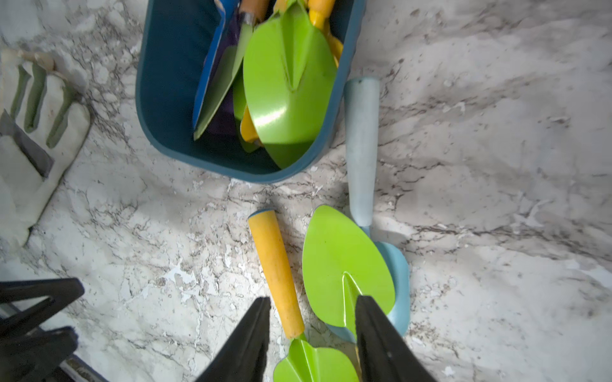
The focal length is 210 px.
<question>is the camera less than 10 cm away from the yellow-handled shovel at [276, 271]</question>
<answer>No.</answer>
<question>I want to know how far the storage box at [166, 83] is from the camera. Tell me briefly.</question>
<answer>The storage box at [166, 83] sits 18.3 cm from the camera.</answer>
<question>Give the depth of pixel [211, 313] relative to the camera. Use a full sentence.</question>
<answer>Relative to the camera, pixel [211, 313] sits at a depth of 23.3 cm.</answer>
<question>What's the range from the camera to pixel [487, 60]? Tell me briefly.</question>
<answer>Pixel [487, 60] lies at roughly 16.0 cm from the camera.</answer>
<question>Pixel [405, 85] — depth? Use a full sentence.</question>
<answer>The distance from the camera to pixel [405, 85] comes out to 17.6 cm.</answer>
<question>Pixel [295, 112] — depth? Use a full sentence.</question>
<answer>The distance from the camera to pixel [295, 112] comes out to 16.1 cm.</answer>
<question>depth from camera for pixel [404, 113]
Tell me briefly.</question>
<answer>The distance from the camera to pixel [404, 113] is 17.7 cm.</answer>
